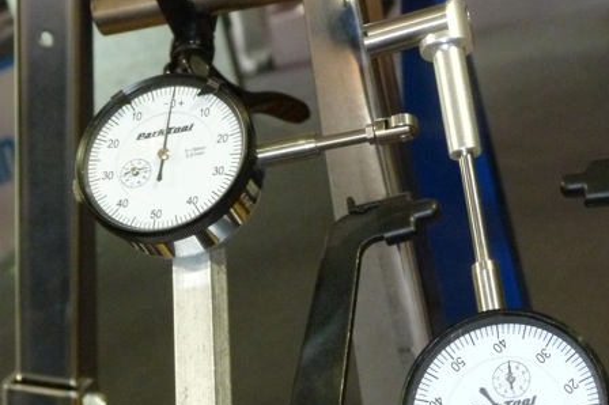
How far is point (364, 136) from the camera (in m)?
0.569
